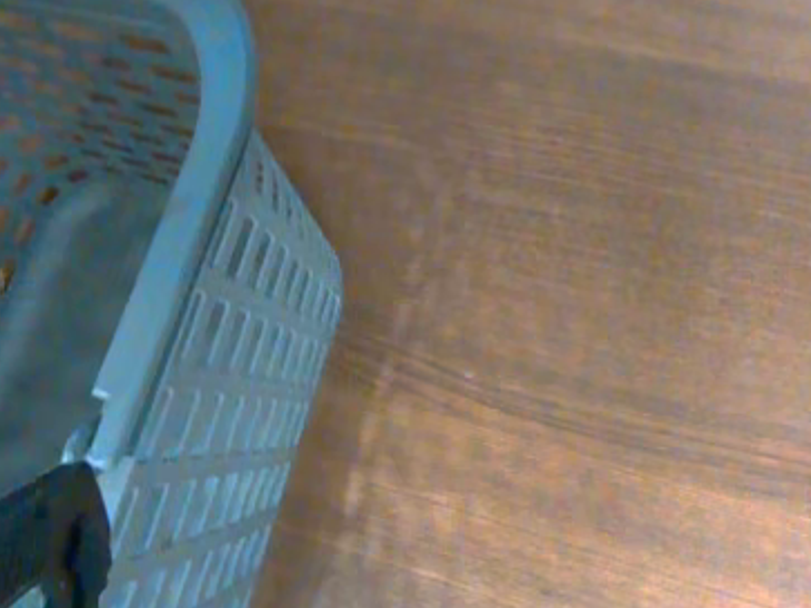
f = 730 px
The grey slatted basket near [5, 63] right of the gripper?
No

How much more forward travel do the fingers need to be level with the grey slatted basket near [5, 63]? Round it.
31 cm along the approach axis.

